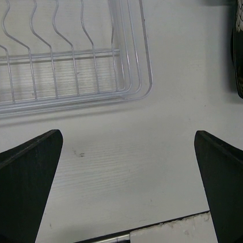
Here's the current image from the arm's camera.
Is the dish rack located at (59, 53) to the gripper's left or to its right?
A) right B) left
B
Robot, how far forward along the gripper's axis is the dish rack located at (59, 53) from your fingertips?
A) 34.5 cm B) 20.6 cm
B
